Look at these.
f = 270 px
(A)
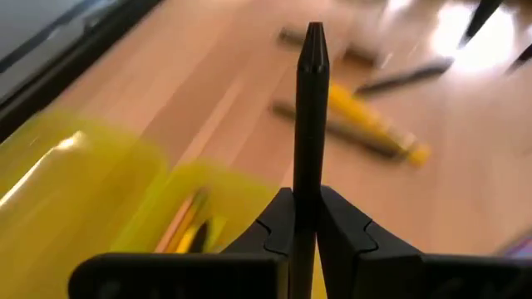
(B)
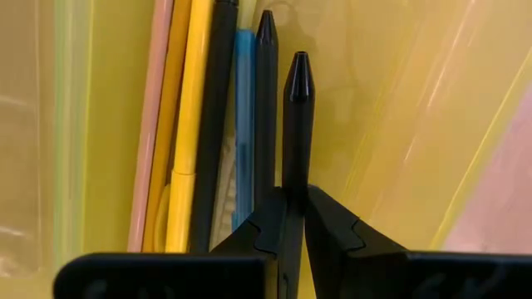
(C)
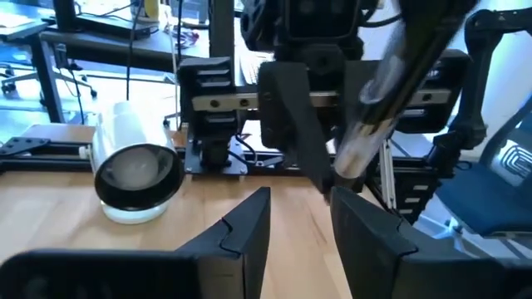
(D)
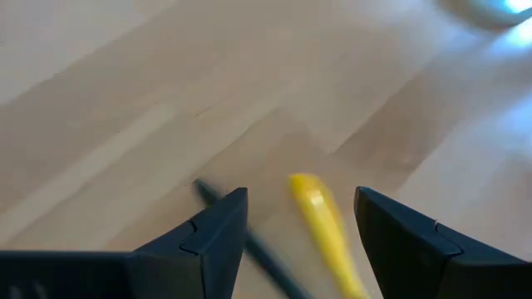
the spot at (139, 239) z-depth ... 0.145m
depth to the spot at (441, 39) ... 0.220m
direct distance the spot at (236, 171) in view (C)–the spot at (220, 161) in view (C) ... 0.038m
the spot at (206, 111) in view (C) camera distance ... 0.199m
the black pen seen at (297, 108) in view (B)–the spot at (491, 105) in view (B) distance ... 0.110m
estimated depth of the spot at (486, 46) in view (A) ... 0.377m
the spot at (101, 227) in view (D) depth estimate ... 0.142m
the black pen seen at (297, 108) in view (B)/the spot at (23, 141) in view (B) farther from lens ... the spot at (23, 141) in view (B)
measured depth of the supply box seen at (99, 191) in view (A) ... 0.225m
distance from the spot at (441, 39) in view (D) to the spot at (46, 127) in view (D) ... 0.286m
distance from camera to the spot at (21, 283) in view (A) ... 0.188m
